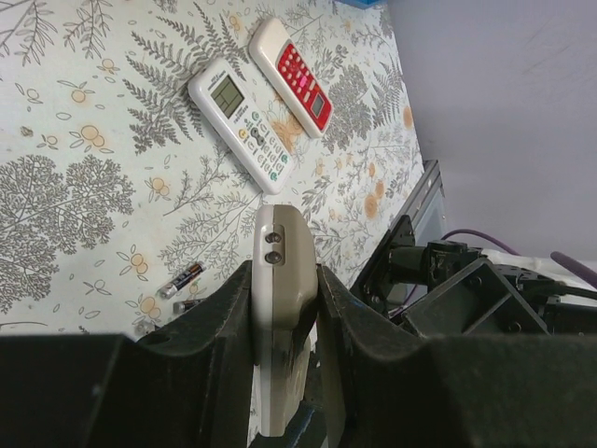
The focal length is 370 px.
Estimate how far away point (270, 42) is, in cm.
36.0
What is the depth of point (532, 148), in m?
0.66
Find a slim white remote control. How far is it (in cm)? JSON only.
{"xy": [216, 91], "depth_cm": 30.7}
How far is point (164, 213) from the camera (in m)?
0.29
